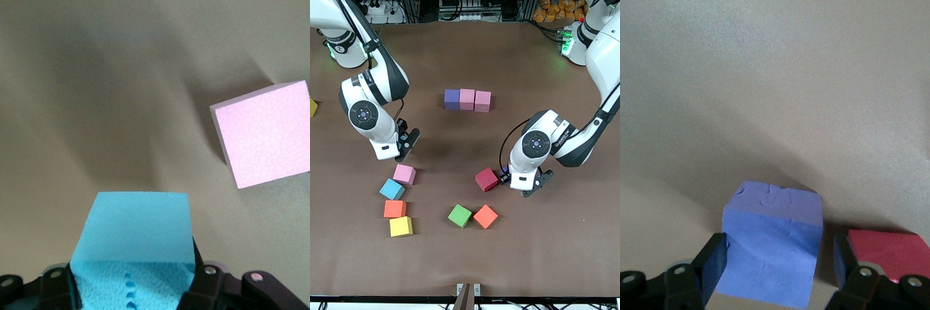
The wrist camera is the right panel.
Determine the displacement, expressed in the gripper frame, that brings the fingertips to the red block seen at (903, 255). 87 mm right, then 8 mm down, then 11 mm forward
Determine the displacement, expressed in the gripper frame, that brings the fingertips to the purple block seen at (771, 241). 4 mm left, then 12 mm up, then 11 mm back
